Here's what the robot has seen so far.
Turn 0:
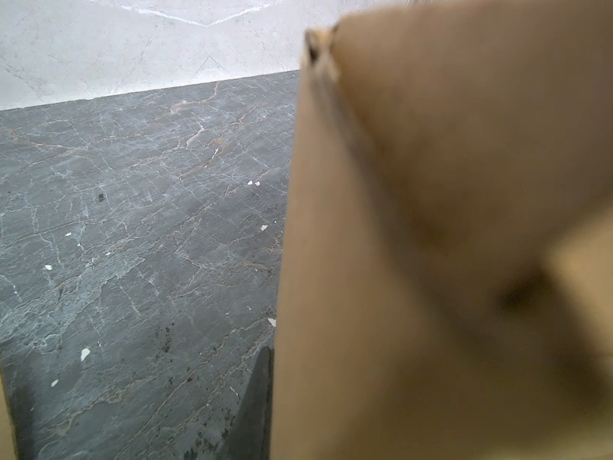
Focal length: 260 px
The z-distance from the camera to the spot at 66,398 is 127 mm.
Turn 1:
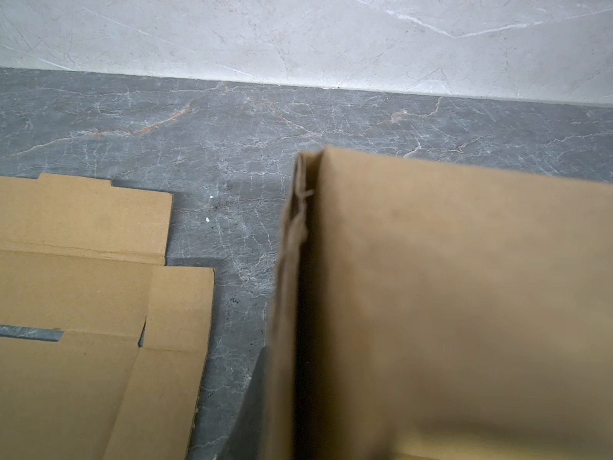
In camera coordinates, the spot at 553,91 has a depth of 426 mm.
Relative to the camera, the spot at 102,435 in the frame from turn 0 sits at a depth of 123 mm.
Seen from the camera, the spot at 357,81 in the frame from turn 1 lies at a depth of 384 mm.
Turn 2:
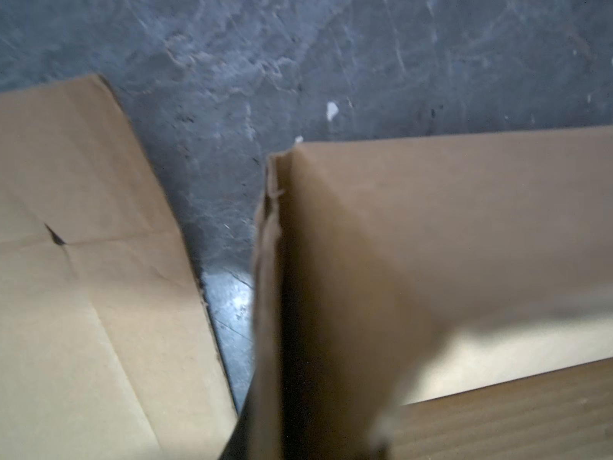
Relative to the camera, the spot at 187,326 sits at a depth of 113 mm.
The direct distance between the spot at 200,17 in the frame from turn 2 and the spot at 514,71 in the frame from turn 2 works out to 128 mm.
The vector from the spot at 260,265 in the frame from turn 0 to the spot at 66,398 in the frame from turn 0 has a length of 127 mm.
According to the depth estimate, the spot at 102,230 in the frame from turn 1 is 188 mm from the camera.
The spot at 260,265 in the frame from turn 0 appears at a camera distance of 196 mm.
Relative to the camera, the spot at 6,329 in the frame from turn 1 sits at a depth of 156 mm.
